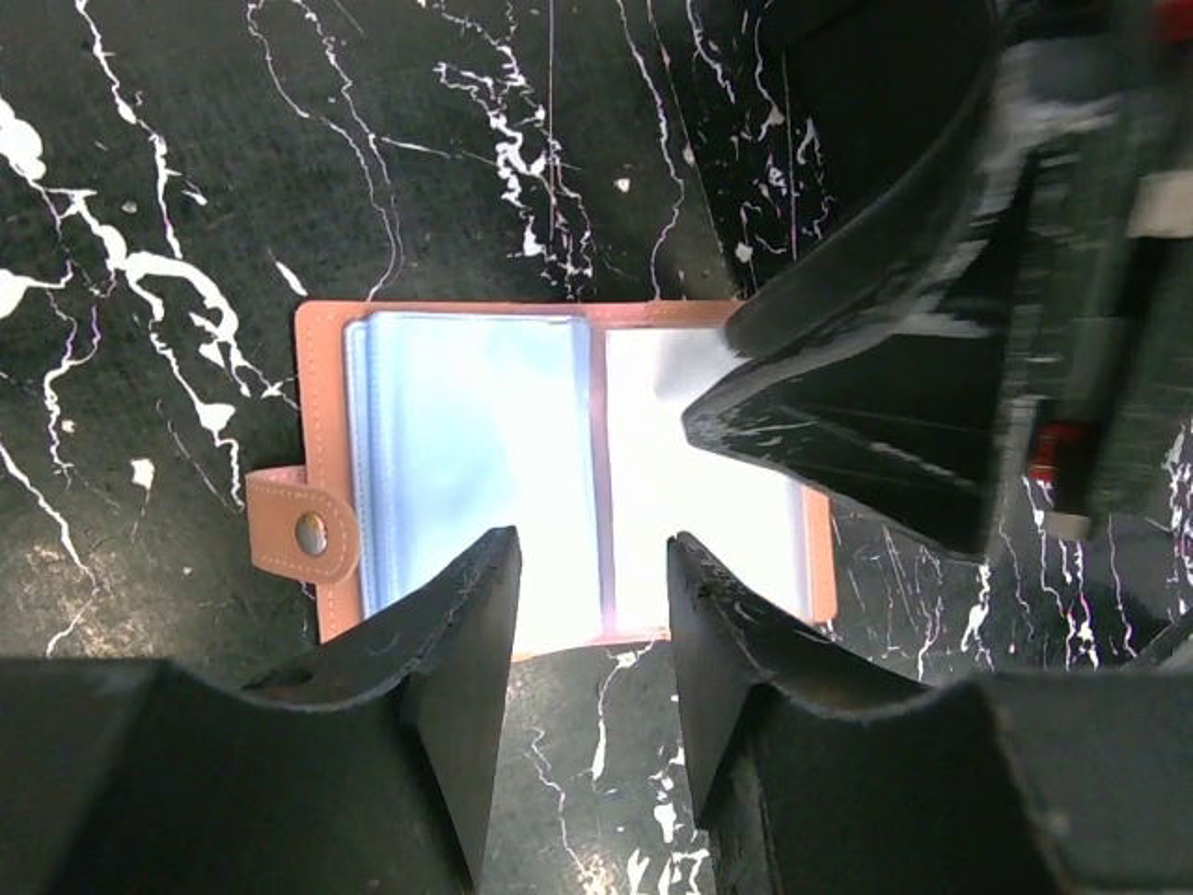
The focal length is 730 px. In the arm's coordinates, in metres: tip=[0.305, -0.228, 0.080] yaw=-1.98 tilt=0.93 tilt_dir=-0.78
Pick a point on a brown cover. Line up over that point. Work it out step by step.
Brown cover: at (287, 493)
Spot straight below the gripper: (498, 519)
Gap right in the picture ≈ -0.055 m
Gap up in the picture ≈ 0.009 m
Picture right, in the arm's axes = (cos(yaw), sin(yaw)) = (cos(-1.98), sin(-1.98)) = (-0.398, -0.917)
Picture up, in the arm's axes = (-sin(yaw), cos(yaw)) = (0.917, -0.398)
Move = gap right × picture right + gap up × picture up = -0.055 × (-0.398, -0.917) + 0.009 × (0.917, -0.398) = (0.030, 0.047) m
Goal = tip + move = (0.305, -0.228) + (0.030, 0.047) = (0.335, -0.181) m
Distance to move = √(0.030² + 0.047²) = 0.056 m
Already lined up (within 0.02 m)? 0.056 ≥ 0.02, so no
